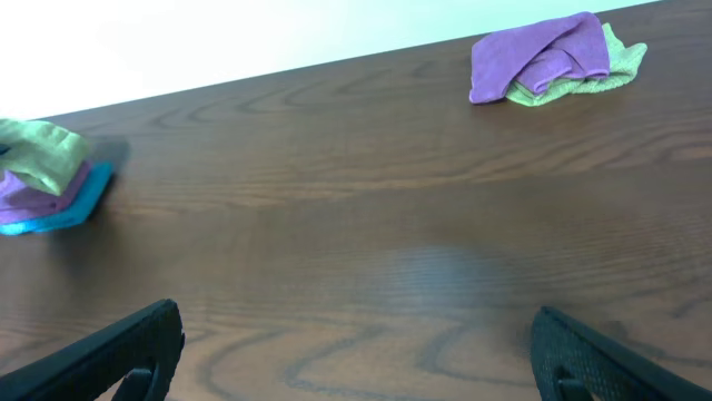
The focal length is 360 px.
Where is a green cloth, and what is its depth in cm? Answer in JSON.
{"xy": [48, 152], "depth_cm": 52.3}
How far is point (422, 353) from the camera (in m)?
0.345
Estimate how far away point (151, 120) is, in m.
0.742
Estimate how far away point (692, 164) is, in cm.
40.0
